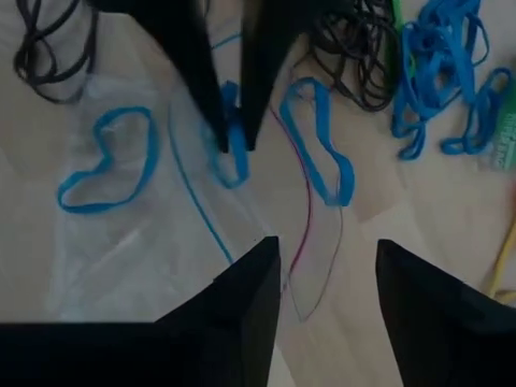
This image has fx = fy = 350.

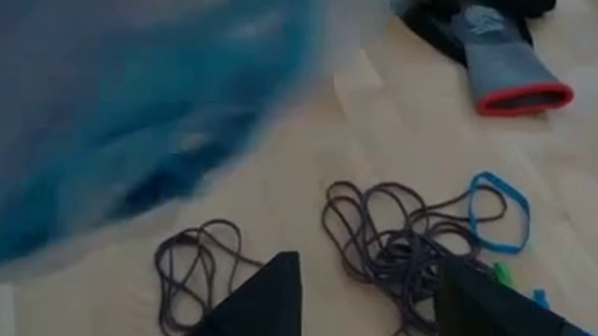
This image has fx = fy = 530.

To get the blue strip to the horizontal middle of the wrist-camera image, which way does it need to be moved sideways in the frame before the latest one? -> right
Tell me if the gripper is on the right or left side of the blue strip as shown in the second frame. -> left
